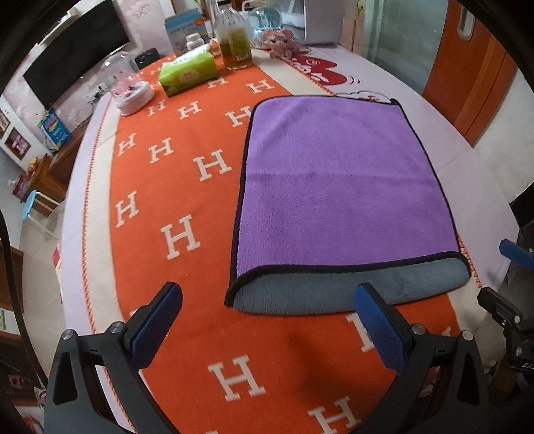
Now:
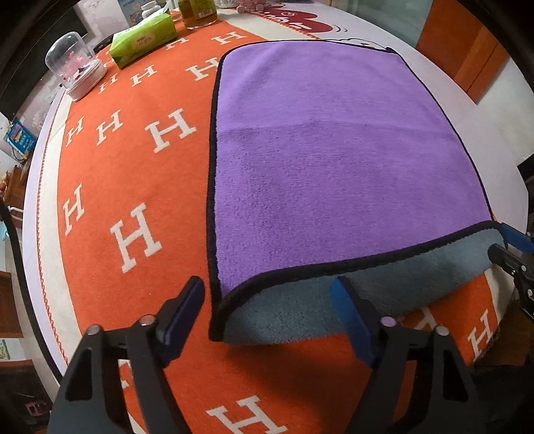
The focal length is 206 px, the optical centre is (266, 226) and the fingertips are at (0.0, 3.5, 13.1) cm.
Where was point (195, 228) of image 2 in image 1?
[225, 235]
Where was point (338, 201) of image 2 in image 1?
[319, 228]
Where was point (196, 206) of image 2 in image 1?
[227, 222]
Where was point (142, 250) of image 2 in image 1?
[185, 246]
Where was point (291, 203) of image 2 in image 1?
[288, 227]
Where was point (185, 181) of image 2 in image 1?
[220, 204]
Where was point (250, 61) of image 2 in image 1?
[274, 116]
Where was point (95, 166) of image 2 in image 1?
[149, 180]
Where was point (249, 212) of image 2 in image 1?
[261, 230]
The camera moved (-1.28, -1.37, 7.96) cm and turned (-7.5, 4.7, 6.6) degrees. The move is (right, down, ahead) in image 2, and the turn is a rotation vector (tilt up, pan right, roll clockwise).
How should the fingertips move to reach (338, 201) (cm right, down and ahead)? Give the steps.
Same point in image 1: (319, 228)
Lens distortion: small
With the camera's turn undone = (319, 228) rotated by (7.5, -4.7, -6.6) degrees = (300, 196)
Parallax in x = 300 − 338 = -38 px
Pixels from centre = 300 − 266 = 34 px
Depth = (focal length × move right − pixels from centre × move ahead) ÷ parallax = (206 × (-1.28) − 34 × 7.96) ÷ (-38) = (-263.68 − 270.64) ÷ (-38) = -534.32 ÷ (-38) = 14.1 cm
Right of the camera ≈ 5.2 cm
Down from the camera ≈ -1.8 cm
From the fingertips = (right, down, depth) − fingertips = (5.2, -1.8, 14.1) − (0.0, 3.5, 13.1) = (5.2, -5.3, 1.0) cm
Between the fingers? no
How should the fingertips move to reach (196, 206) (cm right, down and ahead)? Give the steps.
Same point in image 1: (227, 222)
Lens distortion: too large to triangulate
Depth ≈ 14.8 cm
Right of the camera ≈ -5.2 cm
Down from the camera ≈ -1.5 cm
From the fingertips = (right, down, depth) − fingertips = (-5.2, -1.5, 14.8) − (0.0, 3.5, 13.1) = (-5.2, -5.0, 1.7) cm
Between the fingers? no
